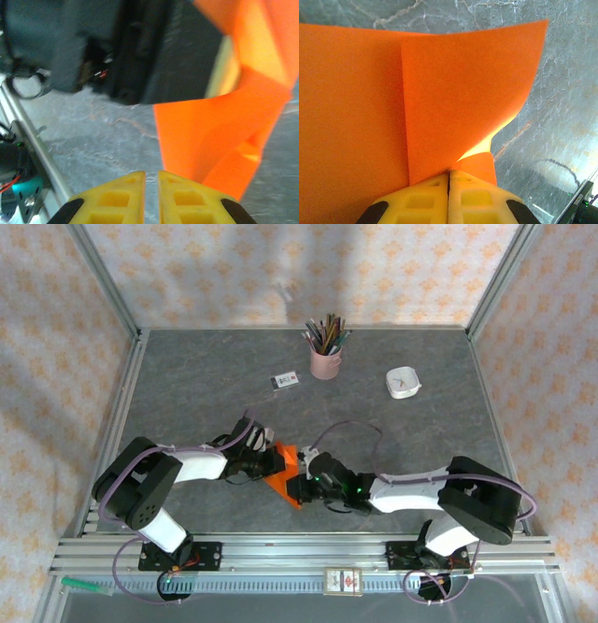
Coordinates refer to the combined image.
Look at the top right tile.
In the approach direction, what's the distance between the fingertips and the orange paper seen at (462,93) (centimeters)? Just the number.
0.7
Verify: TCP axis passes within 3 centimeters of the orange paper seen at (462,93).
No
